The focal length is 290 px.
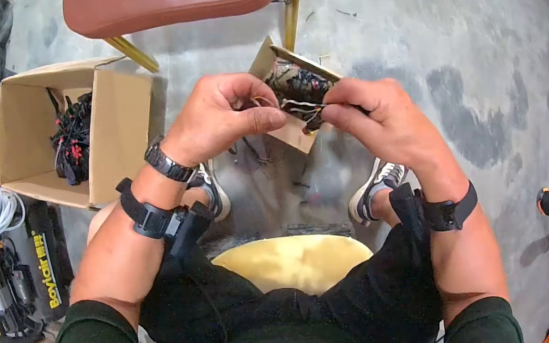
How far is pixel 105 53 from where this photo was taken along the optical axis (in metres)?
0.769

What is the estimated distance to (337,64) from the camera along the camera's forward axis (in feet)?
2.494

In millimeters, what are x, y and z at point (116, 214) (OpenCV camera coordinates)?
(-173, 48, 275)

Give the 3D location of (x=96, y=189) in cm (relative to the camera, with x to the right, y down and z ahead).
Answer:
(-37.8, 4.1, 51.8)

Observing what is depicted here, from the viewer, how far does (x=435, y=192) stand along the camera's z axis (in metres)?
0.264

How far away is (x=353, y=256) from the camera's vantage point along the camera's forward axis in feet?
1.763

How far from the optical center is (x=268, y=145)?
0.797 meters

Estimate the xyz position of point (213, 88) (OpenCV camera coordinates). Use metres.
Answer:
(-0.058, -0.080, 0.260)

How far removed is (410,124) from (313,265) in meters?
0.363

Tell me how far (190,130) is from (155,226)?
4.35 inches

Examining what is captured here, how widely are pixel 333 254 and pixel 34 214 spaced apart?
877 millimetres

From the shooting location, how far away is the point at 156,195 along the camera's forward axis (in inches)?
10.82

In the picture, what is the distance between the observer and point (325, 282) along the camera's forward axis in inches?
20.16

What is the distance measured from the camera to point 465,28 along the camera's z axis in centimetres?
71.4

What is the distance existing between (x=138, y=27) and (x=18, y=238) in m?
0.774

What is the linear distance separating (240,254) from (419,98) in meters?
0.659

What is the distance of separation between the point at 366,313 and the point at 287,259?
0.619 ft

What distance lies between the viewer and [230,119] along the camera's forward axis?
0.853 ft
